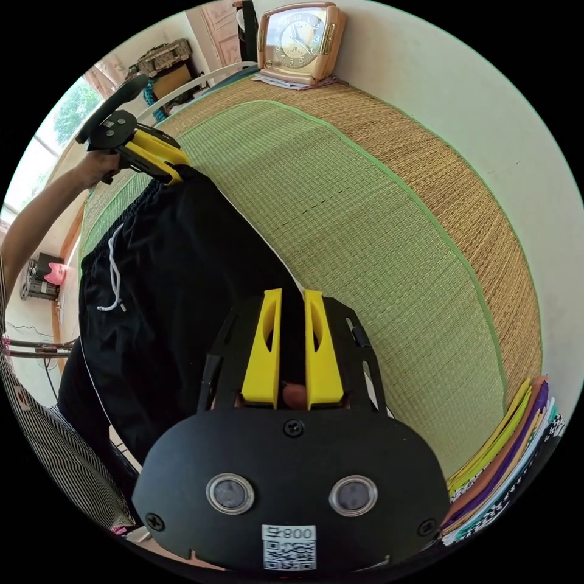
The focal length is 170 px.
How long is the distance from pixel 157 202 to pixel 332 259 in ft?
0.934

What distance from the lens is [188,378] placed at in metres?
0.171

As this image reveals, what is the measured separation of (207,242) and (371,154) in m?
0.268

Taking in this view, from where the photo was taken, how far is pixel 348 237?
18.3 cm

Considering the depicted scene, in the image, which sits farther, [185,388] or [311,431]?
[185,388]

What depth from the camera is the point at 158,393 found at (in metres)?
0.169

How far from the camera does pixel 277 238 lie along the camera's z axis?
0.627 ft

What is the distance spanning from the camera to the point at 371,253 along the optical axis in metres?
0.180

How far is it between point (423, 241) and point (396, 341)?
0.424 feet

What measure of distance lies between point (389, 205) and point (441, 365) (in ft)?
0.698

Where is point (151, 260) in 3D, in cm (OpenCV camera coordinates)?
(-20.4, -5.3, 19.0)

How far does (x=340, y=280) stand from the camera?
0.180 meters

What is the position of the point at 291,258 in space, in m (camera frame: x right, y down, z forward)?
(-0.004, -0.044, 0.187)

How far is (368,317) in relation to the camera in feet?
0.567

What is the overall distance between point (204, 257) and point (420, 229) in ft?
0.886

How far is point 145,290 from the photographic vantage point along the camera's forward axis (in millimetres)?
185

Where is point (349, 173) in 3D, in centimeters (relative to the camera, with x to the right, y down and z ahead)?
(7.5, -16.9, 19.1)

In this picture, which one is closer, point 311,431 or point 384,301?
point 311,431

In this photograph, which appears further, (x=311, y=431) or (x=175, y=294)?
(x=175, y=294)

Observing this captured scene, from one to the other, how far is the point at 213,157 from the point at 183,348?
309 mm

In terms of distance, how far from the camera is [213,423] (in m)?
0.044
